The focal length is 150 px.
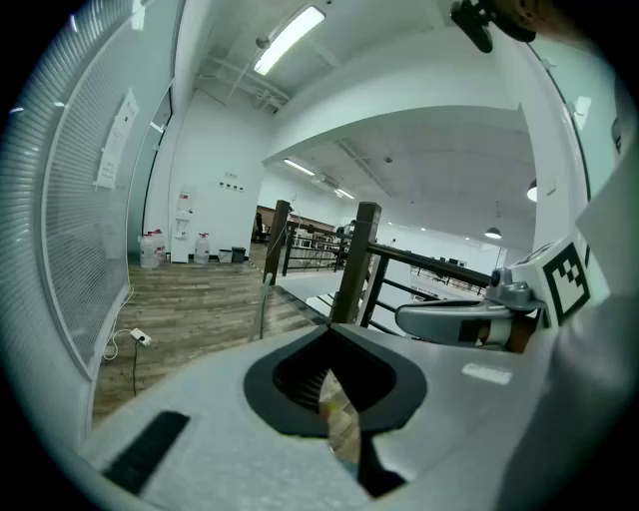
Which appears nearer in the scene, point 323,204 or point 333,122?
point 333,122

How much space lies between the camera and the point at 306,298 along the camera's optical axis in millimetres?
2850

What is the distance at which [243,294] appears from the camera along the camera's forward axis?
175.9 centimetres

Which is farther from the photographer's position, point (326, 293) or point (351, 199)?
point (351, 199)

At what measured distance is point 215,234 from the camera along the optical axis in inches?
99.48

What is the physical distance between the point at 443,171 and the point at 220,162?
15.708 feet

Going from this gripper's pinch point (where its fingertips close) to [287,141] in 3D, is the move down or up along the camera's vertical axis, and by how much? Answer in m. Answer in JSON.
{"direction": "up", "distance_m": 1.848}

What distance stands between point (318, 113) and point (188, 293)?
9.251 ft

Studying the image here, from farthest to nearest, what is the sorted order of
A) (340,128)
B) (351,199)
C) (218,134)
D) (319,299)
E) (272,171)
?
(351,199) > (272,171) > (319,299) > (218,134) > (340,128)

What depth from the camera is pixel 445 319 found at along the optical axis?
0.098 metres

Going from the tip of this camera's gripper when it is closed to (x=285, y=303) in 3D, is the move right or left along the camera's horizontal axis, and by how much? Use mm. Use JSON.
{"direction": "left", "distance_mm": 503}

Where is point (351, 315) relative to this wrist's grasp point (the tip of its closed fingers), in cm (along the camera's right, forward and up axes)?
(23.0, 110.7, -50.0)

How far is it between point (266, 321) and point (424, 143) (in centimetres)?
379.4

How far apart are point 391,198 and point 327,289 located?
4.595m

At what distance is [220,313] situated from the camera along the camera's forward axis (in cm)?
127.3

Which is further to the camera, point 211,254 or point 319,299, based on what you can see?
point 319,299

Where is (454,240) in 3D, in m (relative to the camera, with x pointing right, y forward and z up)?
(4.723, 4.456, 0.398)

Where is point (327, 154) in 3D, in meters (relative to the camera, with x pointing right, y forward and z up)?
(0.120, 4.113, 2.934)

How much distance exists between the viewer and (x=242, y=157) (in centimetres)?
248.6

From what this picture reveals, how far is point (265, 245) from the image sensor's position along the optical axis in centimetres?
550.1

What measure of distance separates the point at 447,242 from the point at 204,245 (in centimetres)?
709.2

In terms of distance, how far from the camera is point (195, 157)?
188.7 cm

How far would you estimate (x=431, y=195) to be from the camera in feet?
13.613

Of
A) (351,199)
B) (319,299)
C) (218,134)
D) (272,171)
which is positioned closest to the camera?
(218,134)

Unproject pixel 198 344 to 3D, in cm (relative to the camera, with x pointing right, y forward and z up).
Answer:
(-95.2, 83.7, -71.2)

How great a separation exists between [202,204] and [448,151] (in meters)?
4.713

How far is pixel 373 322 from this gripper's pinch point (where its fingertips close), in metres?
1.156
